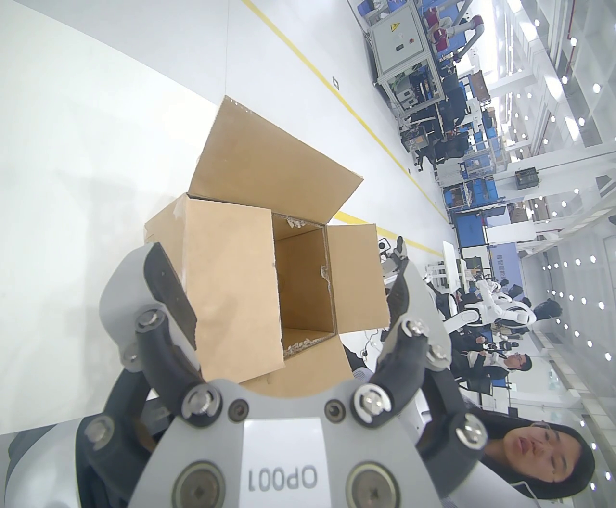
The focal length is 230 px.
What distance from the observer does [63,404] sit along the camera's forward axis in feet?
0.89

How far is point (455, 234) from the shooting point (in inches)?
276.67

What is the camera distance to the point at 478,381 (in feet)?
10.34

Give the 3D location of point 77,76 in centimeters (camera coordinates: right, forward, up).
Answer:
(-34.5, 33.0, 27.8)

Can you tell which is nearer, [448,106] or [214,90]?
[214,90]

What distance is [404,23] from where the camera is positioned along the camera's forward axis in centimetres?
350.0

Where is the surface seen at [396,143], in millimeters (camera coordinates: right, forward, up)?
(2004, 4356, 2066)

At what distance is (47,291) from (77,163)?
18.9 centimetres

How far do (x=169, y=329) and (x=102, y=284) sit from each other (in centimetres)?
34.7

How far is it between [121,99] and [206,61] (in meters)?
1.26

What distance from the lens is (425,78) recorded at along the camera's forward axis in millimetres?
3943

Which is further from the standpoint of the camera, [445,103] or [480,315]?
[445,103]

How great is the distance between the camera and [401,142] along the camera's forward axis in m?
4.61

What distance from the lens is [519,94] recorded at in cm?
550.3

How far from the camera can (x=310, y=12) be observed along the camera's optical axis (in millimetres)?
2430

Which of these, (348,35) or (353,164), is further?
(348,35)

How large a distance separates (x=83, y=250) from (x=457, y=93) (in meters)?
6.06

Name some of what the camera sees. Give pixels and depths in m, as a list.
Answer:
- grey control cabinet (402, 43): 3.548 m
